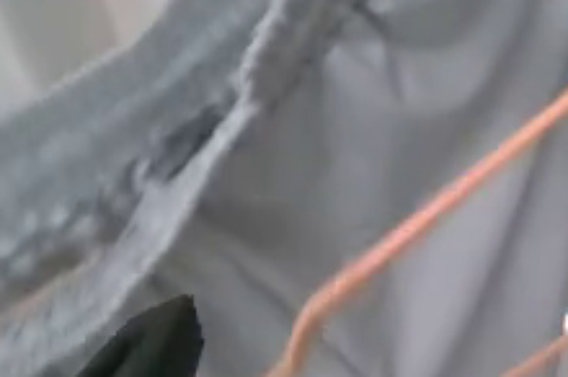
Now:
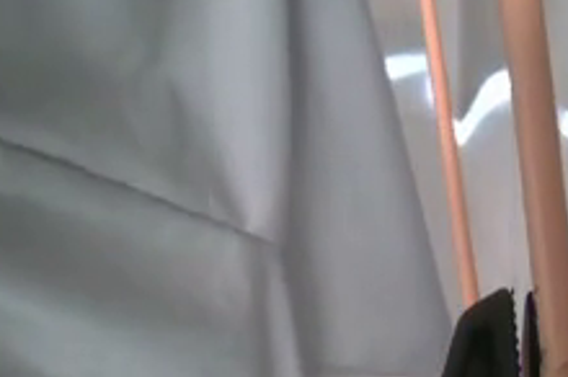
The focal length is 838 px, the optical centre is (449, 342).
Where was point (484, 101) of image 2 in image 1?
out of view
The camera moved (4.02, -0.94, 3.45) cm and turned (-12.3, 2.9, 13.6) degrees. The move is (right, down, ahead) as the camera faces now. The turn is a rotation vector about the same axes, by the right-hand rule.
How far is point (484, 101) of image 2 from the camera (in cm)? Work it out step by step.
In image 1: out of view, so can't triangulate
Depth by eye ≈ 129.6 cm
